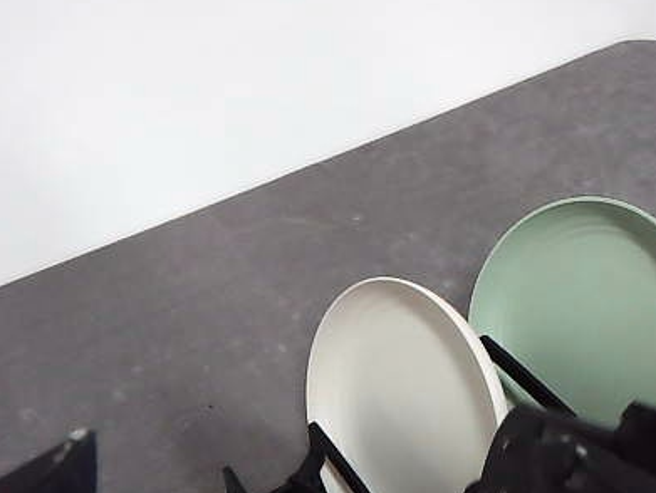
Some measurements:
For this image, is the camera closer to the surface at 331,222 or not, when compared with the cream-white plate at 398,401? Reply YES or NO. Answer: NO
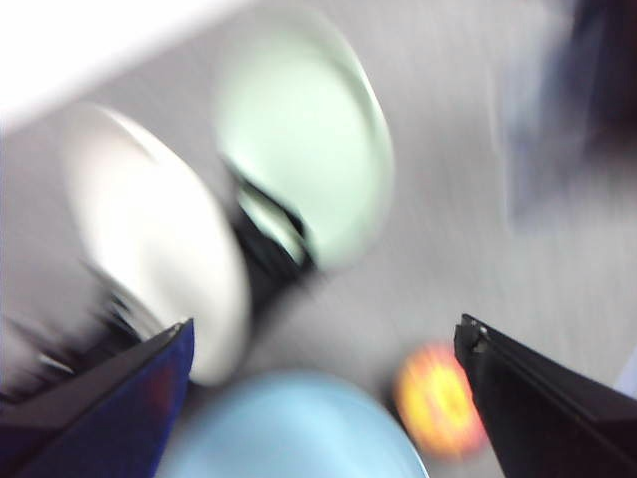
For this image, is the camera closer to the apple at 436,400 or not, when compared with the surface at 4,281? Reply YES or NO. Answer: YES
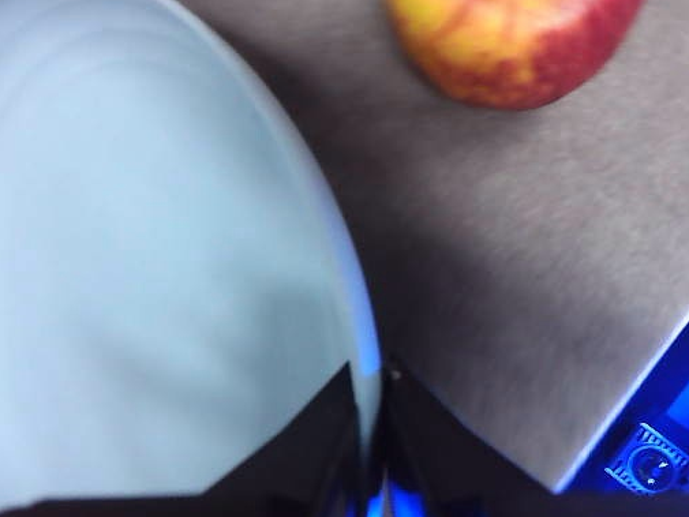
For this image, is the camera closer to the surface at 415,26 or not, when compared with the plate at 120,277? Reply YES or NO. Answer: YES
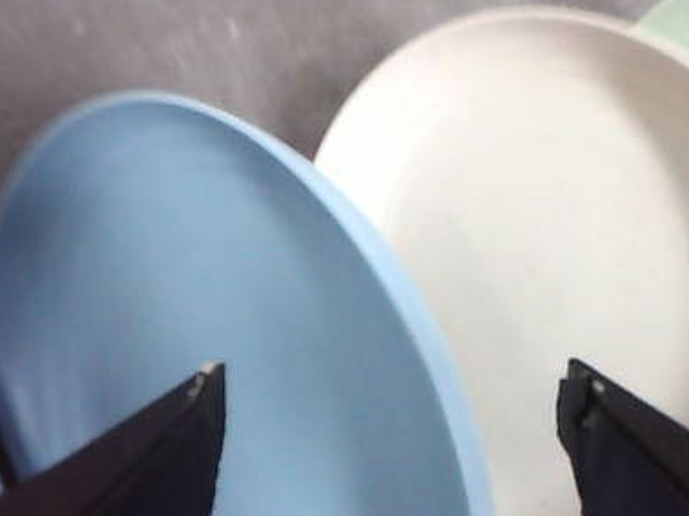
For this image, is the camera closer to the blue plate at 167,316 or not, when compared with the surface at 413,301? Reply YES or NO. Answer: NO
